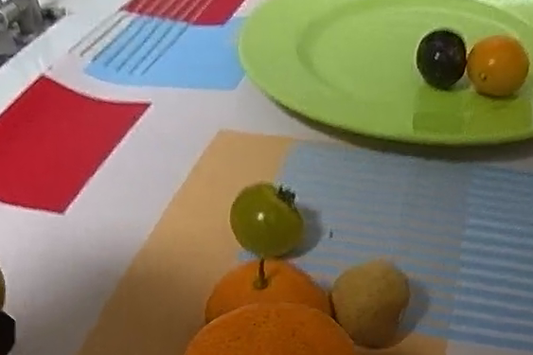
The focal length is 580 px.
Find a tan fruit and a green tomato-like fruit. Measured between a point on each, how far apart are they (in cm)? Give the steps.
Tan fruit: at (370, 301), depth: about 18.0 cm
Green tomato-like fruit: at (266, 221), depth: about 21.4 cm
Gap across the image: about 4.2 cm
Depth gap = 21.4 - 18.0 = 3.4 cm
Straight-line distance = sqrt(gap across the image^2 + depth gap^2) = sqrt(4.2^2 + 3.4^2) = 5.4 cm
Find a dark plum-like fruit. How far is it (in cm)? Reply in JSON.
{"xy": [441, 60], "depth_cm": 27.9}
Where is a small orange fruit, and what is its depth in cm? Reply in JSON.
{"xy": [498, 64], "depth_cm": 26.8}
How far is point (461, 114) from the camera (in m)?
0.27
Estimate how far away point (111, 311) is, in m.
0.22
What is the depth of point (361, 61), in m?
0.32
